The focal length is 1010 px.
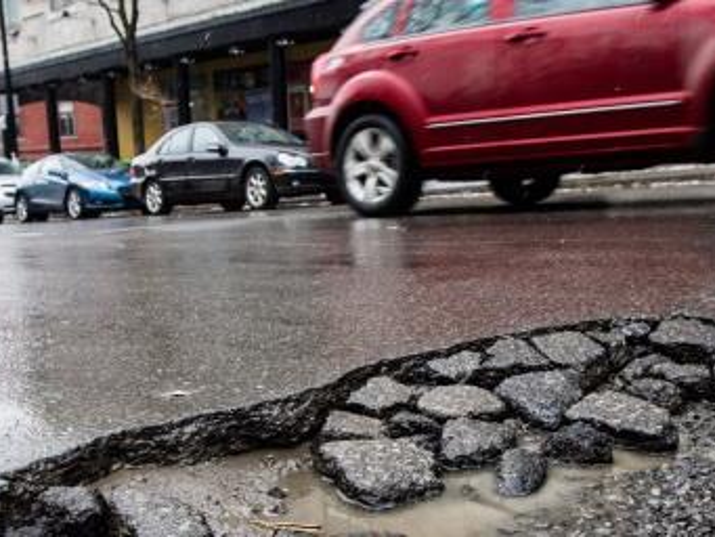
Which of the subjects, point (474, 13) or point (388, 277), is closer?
point (388, 277)

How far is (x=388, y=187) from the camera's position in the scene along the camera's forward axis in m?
7.40

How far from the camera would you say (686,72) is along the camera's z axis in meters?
5.57

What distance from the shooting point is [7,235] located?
11332mm

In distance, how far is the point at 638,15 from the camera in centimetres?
570

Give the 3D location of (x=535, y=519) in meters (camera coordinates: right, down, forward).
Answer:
(0.33, 0.46, 1.85)

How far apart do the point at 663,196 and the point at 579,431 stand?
599 centimetres

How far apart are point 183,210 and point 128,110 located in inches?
579

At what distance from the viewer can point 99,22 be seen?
2763 centimetres

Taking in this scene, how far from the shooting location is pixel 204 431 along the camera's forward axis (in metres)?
2.34

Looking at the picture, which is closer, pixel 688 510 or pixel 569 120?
pixel 688 510

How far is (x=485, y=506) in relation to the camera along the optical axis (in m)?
1.94

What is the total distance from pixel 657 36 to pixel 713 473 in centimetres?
421

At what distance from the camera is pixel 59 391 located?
2.76 metres

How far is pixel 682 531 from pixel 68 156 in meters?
18.0

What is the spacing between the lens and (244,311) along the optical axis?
3.81m

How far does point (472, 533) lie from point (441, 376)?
31.6 inches

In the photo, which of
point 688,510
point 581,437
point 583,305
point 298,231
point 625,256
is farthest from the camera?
point 298,231

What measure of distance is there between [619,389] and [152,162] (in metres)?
13.6

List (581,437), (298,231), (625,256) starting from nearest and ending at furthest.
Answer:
(581,437) < (625,256) < (298,231)

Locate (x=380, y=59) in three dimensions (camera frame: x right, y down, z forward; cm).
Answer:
(16, -147, 710)

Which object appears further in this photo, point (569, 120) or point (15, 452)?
point (569, 120)

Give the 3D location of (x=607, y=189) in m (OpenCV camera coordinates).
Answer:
(2.42, -0.76, 9.67)
